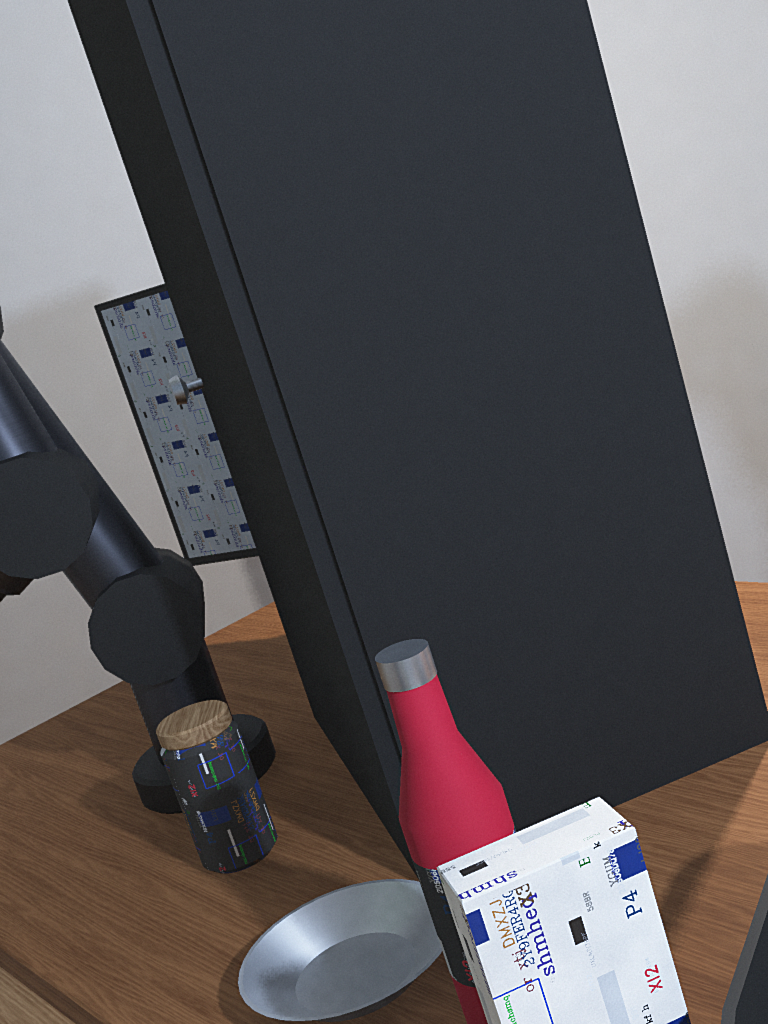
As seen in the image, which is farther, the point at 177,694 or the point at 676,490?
the point at 177,694

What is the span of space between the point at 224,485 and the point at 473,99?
33.29 inches

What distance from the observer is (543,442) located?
0.865m

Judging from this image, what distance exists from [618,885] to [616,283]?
17.11 inches

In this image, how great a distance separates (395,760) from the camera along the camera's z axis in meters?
0.879

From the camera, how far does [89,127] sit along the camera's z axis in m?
3.170

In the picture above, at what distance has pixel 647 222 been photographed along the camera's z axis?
3369 millimetres

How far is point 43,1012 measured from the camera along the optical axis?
108.07 inches

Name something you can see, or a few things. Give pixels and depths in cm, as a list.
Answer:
- jar (216, 787): 98.1 cm

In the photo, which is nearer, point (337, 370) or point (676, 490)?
point (337, 370)

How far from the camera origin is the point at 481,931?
563 millimetres

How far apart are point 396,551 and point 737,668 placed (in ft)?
0.912

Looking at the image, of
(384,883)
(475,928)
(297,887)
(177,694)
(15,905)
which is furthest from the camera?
(177,694)

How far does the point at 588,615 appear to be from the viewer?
893 mm

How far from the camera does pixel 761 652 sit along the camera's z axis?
3.599 feet

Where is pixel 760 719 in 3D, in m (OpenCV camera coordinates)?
(0.280, 0.154, 0.942)

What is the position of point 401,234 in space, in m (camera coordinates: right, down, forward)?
(0.011, -0.179, 0.818)

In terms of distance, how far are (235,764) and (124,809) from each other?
0.255 metres
